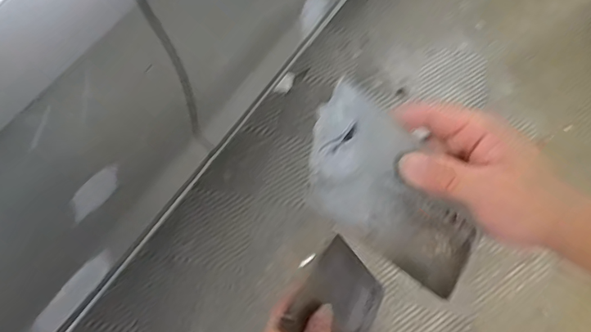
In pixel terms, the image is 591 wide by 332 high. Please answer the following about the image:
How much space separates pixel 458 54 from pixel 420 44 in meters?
0.129

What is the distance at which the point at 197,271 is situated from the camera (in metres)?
1.269

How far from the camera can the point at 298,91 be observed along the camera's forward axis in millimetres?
1427

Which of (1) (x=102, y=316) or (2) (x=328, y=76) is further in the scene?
(2) (x=328, y=76)

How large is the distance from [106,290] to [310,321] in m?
1.037

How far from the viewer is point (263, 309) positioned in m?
1.259

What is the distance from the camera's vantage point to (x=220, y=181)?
1.289 meters

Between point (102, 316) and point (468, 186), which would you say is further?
point (102, 316)

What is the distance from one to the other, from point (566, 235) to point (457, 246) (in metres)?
0.064

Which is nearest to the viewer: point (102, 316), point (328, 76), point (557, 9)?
point (102, 316)

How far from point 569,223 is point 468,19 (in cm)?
146.1

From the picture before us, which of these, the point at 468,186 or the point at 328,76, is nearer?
the point at 468,186

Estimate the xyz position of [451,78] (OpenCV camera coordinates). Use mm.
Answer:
(493, -278, 1529)

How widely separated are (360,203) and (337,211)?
15mm

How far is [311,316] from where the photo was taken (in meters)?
0.305

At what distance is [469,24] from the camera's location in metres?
1.587

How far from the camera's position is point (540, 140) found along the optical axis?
154.4 cm

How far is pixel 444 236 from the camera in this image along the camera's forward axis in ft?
0.971

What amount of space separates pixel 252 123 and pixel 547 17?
1062 mm

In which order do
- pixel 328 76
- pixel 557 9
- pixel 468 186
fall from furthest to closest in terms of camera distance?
pixel 557 9
pixel 328 76
pixel 468 186

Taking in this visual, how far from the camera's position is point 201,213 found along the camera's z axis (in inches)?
50.97

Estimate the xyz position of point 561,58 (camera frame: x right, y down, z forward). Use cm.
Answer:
(88.2, -35.6, 160.1)

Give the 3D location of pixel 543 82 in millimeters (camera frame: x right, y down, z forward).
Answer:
(805, -272, 1566)
